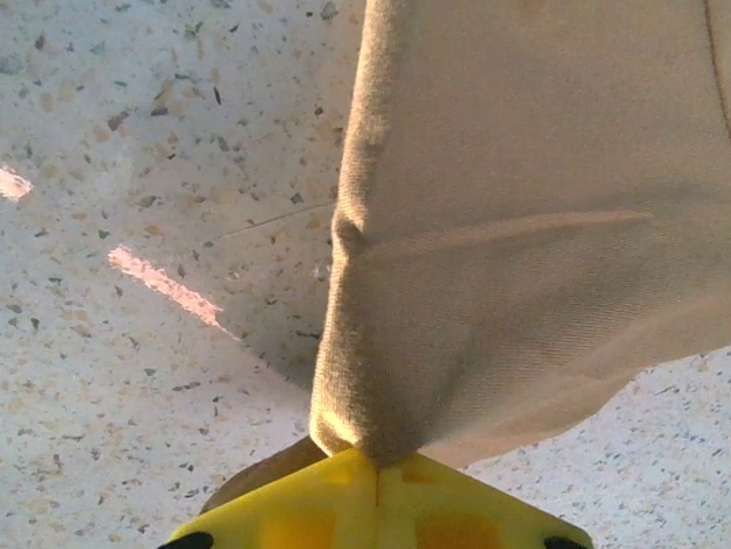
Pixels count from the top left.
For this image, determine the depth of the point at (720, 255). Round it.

16 centimeters

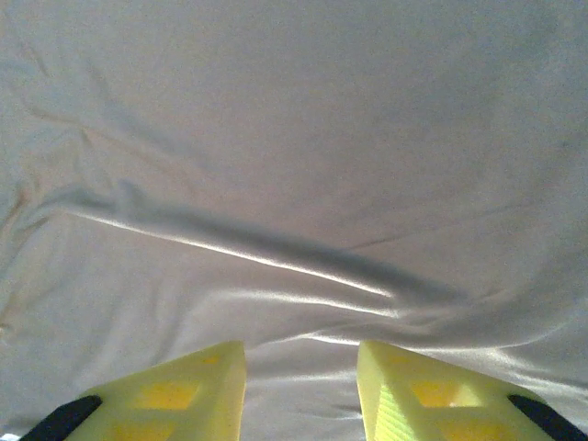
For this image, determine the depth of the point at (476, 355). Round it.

16 centimeters

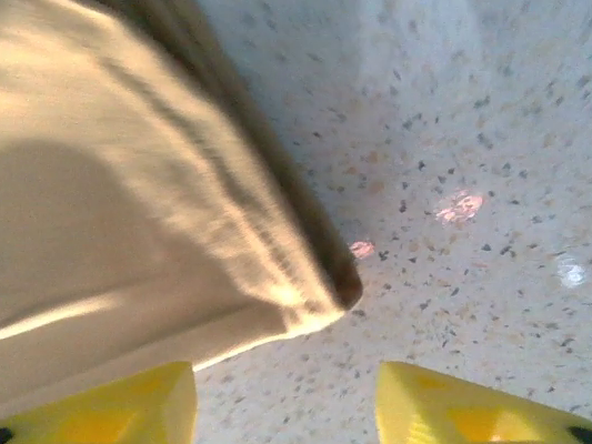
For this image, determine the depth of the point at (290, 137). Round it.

12 centimeters

